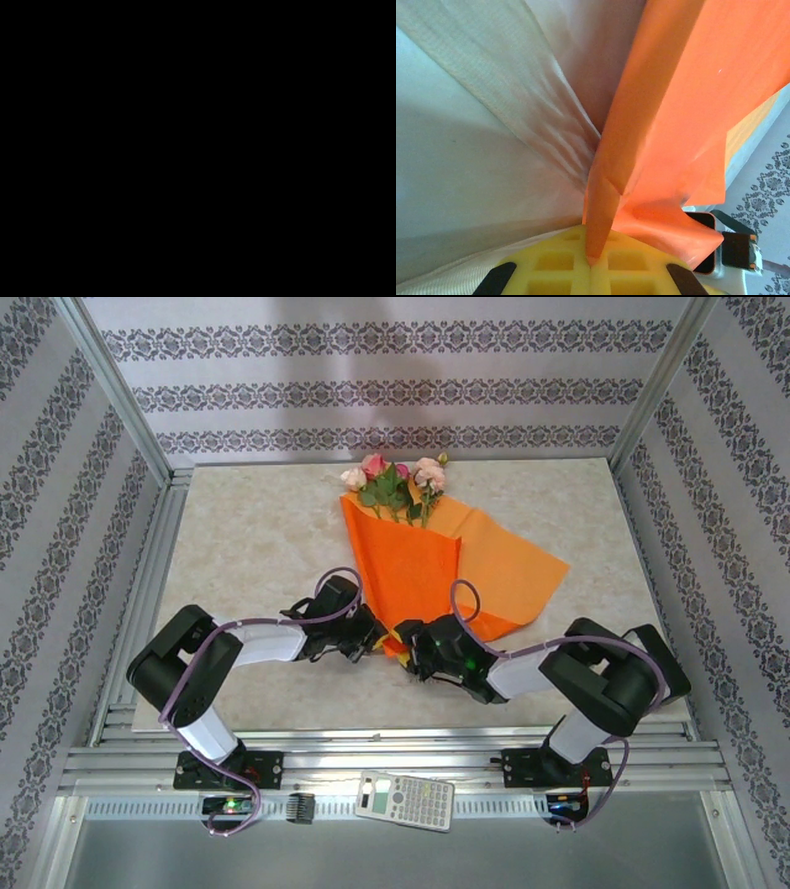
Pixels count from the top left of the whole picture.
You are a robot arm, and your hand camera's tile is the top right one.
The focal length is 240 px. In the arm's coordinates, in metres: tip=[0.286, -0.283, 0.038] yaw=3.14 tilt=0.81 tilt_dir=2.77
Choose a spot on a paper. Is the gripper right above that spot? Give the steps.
Paper: at (691, 104)
Where the gripper would land: (554, 202)
Offset right in the picture ~ 0.104 m
Offset up in the picture ~ 0.009 m
Picture right, in the arm's axes = (cos(yaw), sin(yaw)) = (cos(3.14), sin(3.14)) = (-1.000, 0.002)
Picture up, in the arm's axes = (-sin(yaw), cos(yaw)) = (-0.002, -1.000)
Move = offset right * picture right + offset up * picture up = 0.104 * (-1.000, 0.002) + 0.009 * (-0.002, -1.000) = (-0.104, -0.009) m
Target = tip + move = (0.286, -0.283) + (-0.104, -0.009) = (0.182, -0.292) m
Distance to move = sqrt((-0.104)**2 + (-0.009)**2) = 0.104 m
Lined up (within 0.02 m)? 0.104 >= 0.02, so no
